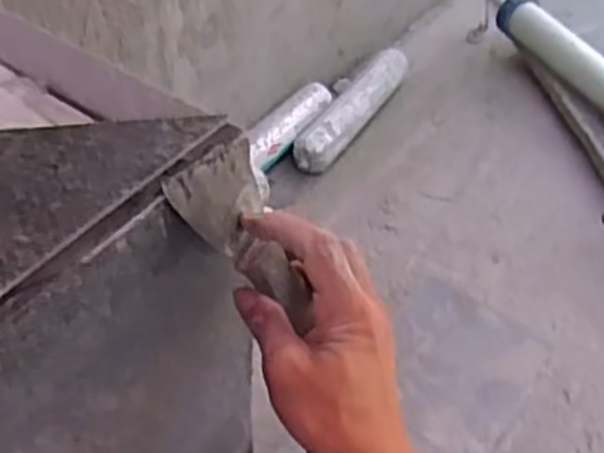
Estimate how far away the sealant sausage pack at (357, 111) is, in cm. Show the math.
Edge pixels: (404, 53), (299, 168)
Actual size ≈ 20.8 cm
Apparent size = √((404 - 299)² + (168 - 53)²) = 156 px
Focal length ≈ 860 px
Distance = focal length · actual size / apparent size = 860 · 20.8 / 156 = 114.7 cm
